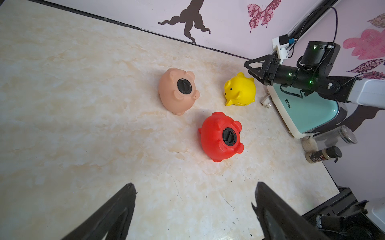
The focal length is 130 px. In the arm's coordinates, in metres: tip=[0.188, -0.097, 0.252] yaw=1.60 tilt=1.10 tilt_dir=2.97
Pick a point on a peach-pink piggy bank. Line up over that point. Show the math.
Peach-pink piggy bank: at (177, 91)
Spot straight below the gripper: (150, 204)
Gap right in the image ≈ 0.013 m
Gap up in the image ≈ 0.222 m
Image right, in the arm's axes = (cos(yaw), sin(yaw)) = (cos(1.60), sin(1.60)) = (-0.029, 1.000)
Image up, in the arm's axes = (-sin(yaw), cos(yaw)) = (-1.000, -0.029)
Move = gap right × image right + gap up × image up = 0.013 × (-0.029, 1.000) + 0.222 × (-1.000, -0.029) = (-0.222, 0.007) m
Target = tip + move = (0.188, -0.097) + (-0.222, 0.007) = (-0.034, -0.090) m
Distance to move = √((-0.222)² + 0.007²) = 0.222 m
Already lined up (within 0.02 m)? 0.222 ≥ 0.02, so no
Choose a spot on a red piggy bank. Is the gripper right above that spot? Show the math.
Red piggy bank: at (221, 137)
Spot straight below the gripper: (150, 204)
Gap right in the image ≈ 0.129 m
Gap up in the image ≈ 0.126 m
Image right, in the arm's axes = (cos(yaw), sin(yaw)) = (cos(1.60), sin(1.60)) = (-0.029, 1.000)
Image up, in the arm's axes = (-sin(yaw), cos(yaw)) = (-1.000, -0.029)
Move = gap right × image right + gap up × image up = 0.129 × (-0.029, 1.000) + 0.126 × (-1.000, -0.029) = (-0.130, 0.125) m
Target = tip + move = (0.188, -0.097) + (-0.130, 0.125) = (0.058, 0.028) m
Distance to move = √((-0.130)² + 0.125²) = 0.180 m
Lined up (within 0.02 m)? 0.180 ≥ 0.02, so no
